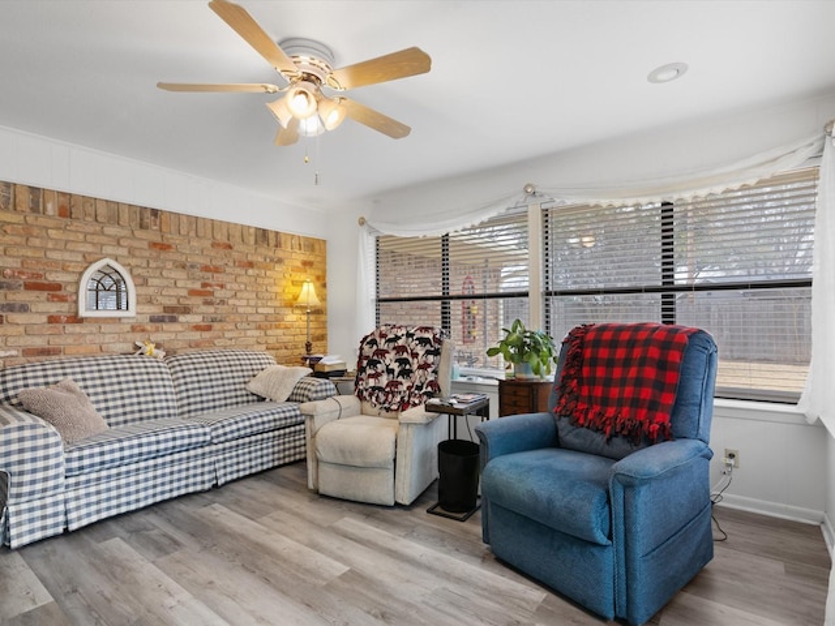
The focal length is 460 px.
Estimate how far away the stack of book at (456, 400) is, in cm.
297.1
